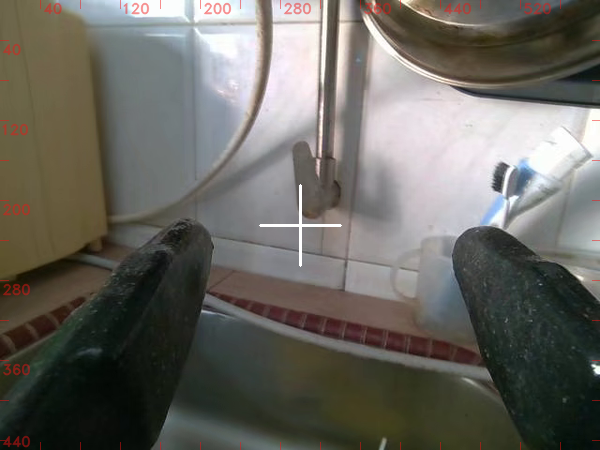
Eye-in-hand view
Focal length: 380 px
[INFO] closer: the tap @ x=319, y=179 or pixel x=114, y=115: The tap @ x=319, y=179.
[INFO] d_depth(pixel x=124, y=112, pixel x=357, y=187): 0.069 meters.
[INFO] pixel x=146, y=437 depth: 0.065 meters.
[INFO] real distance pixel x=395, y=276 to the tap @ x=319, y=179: 0.144 meters.
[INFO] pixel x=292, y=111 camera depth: 0.395 meters.
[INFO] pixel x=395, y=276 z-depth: 0.400 meters.
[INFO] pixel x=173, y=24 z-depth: 0.419 meters.
